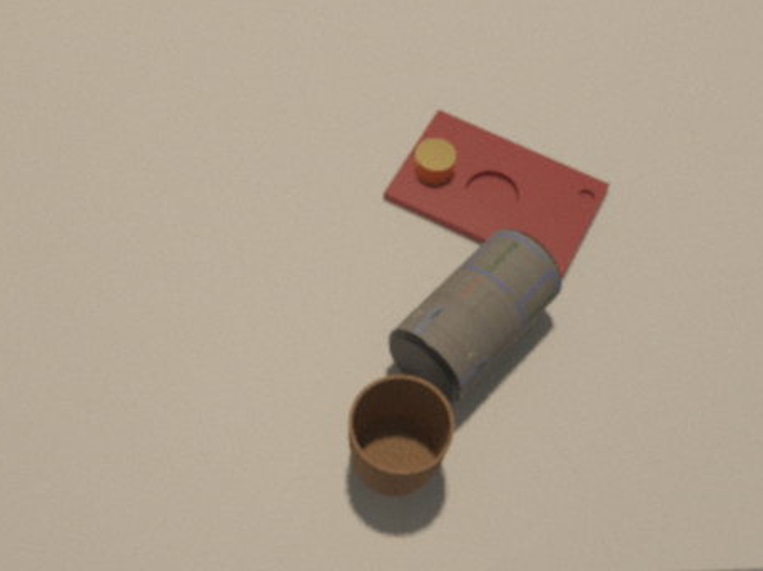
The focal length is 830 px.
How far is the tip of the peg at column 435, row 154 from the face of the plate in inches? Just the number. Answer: 0.7
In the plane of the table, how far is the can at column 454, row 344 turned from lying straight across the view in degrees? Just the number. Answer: 48
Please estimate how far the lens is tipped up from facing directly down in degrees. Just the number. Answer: 31
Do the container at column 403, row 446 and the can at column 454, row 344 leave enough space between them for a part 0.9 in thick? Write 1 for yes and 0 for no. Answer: 0
